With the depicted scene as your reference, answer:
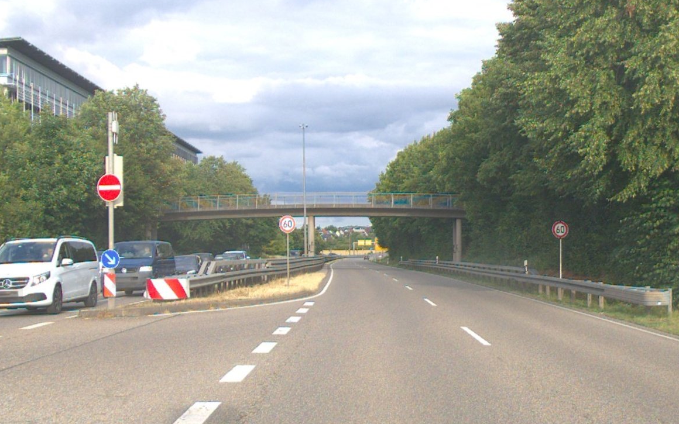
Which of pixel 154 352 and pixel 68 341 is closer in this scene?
pixel 154 352

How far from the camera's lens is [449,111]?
72.8 m

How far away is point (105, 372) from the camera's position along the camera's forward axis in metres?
11.8

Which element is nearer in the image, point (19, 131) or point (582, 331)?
point (582, 331)

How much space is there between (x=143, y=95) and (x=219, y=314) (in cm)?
6163

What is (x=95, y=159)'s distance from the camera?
218ft

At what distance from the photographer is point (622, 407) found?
9177 mm

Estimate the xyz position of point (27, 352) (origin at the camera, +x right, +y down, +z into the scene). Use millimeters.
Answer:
(-4610, 1985, 14175)

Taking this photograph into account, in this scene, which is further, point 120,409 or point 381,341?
point 381,341

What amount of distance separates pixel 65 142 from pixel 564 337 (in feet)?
176

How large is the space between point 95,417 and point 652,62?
67.9ft

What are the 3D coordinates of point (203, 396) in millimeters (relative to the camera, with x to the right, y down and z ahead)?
(-1417, 1838, 9921)

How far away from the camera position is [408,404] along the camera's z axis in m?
9.23

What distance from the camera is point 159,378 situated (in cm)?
1129

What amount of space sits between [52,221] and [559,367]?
56643mm

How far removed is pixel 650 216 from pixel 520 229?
33.5 m

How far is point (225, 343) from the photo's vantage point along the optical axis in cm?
1525

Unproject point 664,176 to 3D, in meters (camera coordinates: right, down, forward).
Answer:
(9.71, -1.03, 27.87)

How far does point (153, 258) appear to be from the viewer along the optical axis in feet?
112

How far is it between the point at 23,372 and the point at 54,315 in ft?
38.1

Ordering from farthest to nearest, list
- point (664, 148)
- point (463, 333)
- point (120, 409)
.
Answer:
point (664, 148), point (463, 333), point (120, 409)

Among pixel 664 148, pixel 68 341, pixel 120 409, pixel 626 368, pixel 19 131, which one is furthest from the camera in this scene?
pixel 19 131

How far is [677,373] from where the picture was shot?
11.8 metres
